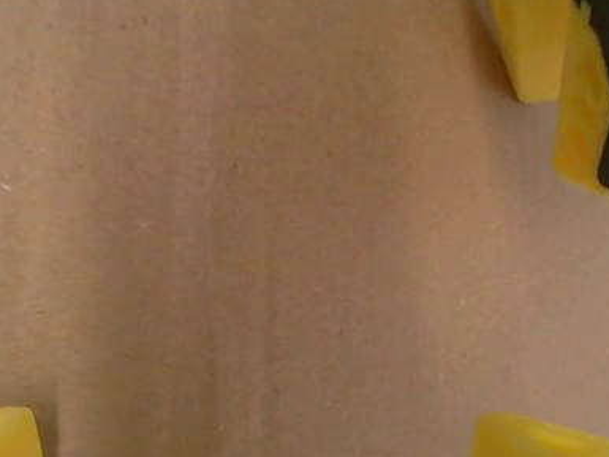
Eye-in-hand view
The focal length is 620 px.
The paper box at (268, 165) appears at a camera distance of 152 mm.
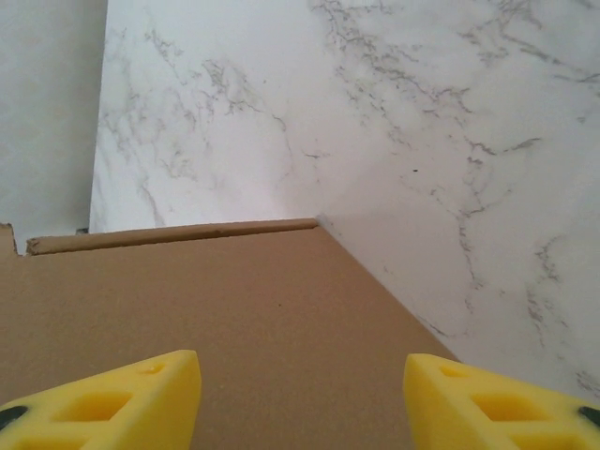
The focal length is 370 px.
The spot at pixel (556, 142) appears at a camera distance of 148 mm.
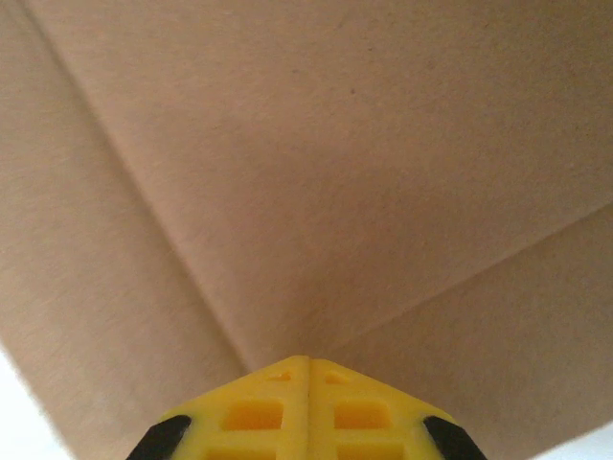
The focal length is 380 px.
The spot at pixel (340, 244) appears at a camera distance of 98 mm.
